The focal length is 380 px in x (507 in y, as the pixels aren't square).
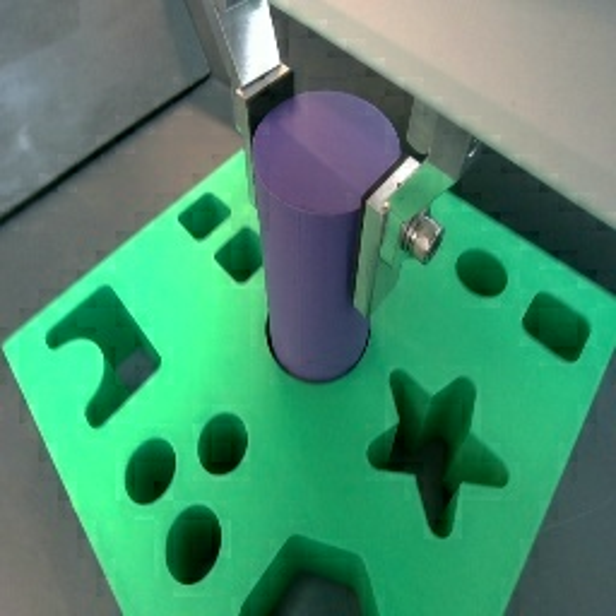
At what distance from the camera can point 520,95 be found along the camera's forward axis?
0.065m

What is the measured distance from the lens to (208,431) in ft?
0.561

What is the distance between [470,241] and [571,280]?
5.2 cm

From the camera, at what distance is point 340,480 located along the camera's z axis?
0.154 metres

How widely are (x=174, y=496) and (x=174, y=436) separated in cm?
2.0

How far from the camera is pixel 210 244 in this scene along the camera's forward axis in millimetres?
223

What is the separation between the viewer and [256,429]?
166 mm

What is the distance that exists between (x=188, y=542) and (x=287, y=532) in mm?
48

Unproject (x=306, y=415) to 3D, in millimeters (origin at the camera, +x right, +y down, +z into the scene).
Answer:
(3, 36, 168)

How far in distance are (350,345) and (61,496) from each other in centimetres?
17.5

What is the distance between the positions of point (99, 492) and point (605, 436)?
257 mm

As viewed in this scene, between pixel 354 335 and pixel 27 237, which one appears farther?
pixel 27 237

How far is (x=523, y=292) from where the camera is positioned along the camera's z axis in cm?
19.3

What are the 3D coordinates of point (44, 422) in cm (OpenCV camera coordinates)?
(-12.0, 4.0, 17.4)

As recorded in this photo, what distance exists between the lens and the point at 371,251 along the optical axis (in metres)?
0.119

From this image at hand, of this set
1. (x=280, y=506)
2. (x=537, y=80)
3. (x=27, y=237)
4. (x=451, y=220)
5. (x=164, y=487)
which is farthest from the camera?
(x=27, y=237)

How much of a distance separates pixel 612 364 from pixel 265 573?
22.5 cm

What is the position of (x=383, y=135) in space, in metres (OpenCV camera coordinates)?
(0.028, -0.043, 0.125)

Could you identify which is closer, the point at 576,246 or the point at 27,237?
the point at 576,246

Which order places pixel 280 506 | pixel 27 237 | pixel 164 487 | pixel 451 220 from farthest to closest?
pixel 27 237 → pixel 451 220 → pixel 164 487 → pixel 280 506

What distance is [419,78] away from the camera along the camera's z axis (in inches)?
3.04

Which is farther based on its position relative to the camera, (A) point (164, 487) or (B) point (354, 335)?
(A) point (164, 487)

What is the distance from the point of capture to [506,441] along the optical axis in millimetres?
157
